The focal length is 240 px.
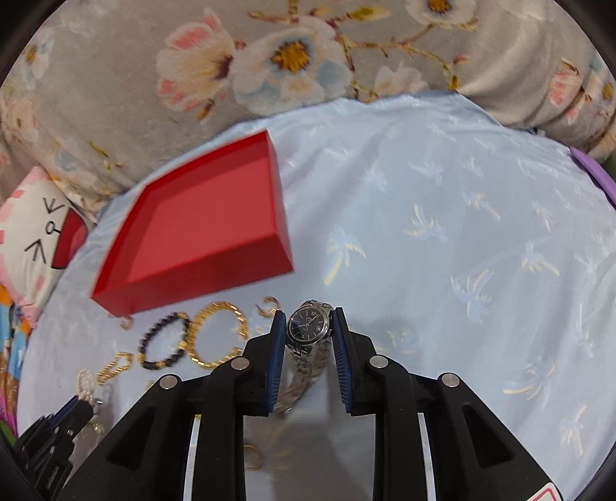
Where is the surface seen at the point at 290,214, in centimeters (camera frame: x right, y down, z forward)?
(-2.0, -4.8, 25.5)

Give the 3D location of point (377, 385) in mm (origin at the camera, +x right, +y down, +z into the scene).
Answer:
(23, 42, 69)

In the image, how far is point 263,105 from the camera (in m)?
0.39

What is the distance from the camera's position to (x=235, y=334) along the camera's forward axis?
17.8 cm

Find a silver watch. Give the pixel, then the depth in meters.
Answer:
[308,320], 0.119 meters

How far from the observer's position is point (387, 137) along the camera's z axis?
0.28 m

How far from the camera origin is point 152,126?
1.195ft

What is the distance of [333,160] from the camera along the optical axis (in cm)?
29.7

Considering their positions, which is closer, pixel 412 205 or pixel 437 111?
pixel 412 205

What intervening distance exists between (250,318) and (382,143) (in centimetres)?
26.6

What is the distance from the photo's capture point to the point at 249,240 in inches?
6.59

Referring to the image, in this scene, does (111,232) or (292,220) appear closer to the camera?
(292,220)

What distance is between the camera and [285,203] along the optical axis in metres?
0.27

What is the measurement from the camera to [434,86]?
13.75 inches

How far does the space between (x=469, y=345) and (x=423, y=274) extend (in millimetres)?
69

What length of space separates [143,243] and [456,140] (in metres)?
0.52

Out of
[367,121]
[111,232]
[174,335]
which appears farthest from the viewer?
[111,232]

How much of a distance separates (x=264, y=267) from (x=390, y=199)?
144mm
